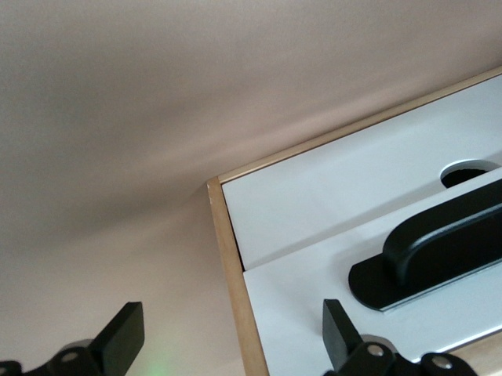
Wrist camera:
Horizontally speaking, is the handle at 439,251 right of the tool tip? yep
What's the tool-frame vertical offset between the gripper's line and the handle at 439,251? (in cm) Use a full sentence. Measured in the wrist cam image, the handle at 439,251's vertical distance from the end effector's aim line is 3.1 centimeters up.
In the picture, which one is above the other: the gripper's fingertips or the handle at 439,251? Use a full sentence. The handle at 439,251 appears above the gripper's fingertips in the picture.
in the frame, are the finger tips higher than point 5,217 Nope.
